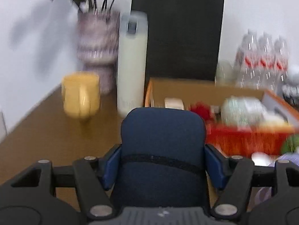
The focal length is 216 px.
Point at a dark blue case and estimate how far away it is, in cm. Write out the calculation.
Pixel: (162, 156)
Opposite edges: (119, 156), (205, 162)
Apparent span = √((205 − 119)² + (162 − 156)²) = 86 px
Physical span ≈ 5.2 cm
Depth = focal length × physical span ÷ apparent span = 216 × 5.2 ÷ 86 = 13.1 cm
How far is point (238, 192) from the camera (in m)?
0.071
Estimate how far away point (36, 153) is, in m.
0.332
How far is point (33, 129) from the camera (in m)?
0.400
